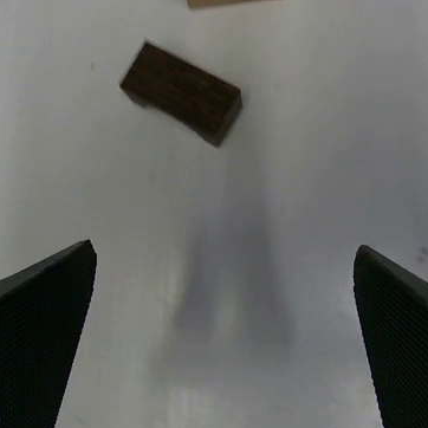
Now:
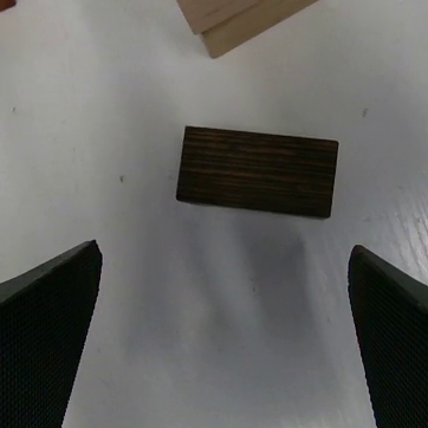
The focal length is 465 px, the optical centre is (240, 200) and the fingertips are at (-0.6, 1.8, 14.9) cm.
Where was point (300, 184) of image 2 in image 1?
[204, 107]
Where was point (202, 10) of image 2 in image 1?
out of view
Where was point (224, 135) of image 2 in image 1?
[168, 57]
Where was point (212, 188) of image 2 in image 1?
[147, 88]
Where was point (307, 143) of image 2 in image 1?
[220, 83]
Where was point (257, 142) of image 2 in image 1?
[186, 69]
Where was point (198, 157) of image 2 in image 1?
[145, 64]
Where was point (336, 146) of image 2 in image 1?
[237, 92]
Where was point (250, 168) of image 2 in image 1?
[175, 84]
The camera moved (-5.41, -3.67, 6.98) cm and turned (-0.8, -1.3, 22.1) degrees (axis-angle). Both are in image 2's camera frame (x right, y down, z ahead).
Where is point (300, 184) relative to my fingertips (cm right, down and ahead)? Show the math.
Same point in image 1: (204, 107)
Lens distortion: small
With the camera's turn undone = (204, 107) rotated by (0.8, 1.3, -22.1) degrees = (181, 119)
Disparity in x = 181 − 300 = -119 px
Pixels from centre = 181 − 240 = -59 px
Depth = (focal length × move right − pixels from centre × move ahead) ÷ disparity = (465 × (-5.41) − (-59) × 6.98) ÷ (-119) = (-2515.65 − (-411.82)) ÷ (-119) = -2103.83 ÷ (-119) = 17.7 cm
Right of the camera = (x − centre x) × depth ÷ focal length = (300 − 240) × 17.7 ÷ 465 = 2.3 cm
Down from the camera = (y − centre y) × depth ÷ focal length = (184 − 200) × 17.7 ÷ 465 = -0.6 cm
Offset = (right, down, depth) − fingertips = (2.3, -0.6, 17.7) − (-0.6, 1.8, 14.9) = (2.9, -2.4, 2.8) cm
Between the fingers? no
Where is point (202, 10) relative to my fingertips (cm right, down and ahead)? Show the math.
Same point in image 1: out of view, so can't triangulate
Depth by eye ≈ 16.8 cm
Right of the camera = (x − centre x) × depth ÷ focal length = (202 − 240) × 16.8 ÷ 465 = -1.4 cm
Down from the camera = (y − centre y) × depth ÷ focal length = (10 − 200) × 16.8 ÷ 465 = -6.9 cm
Offset = (right, down, depth) − fingertips = (-1.4, -6.9, 16.8) − (-0.6, 1.8, 14.9) = (-0.8, -8.7, 1.9) cm
Between the fingers? no
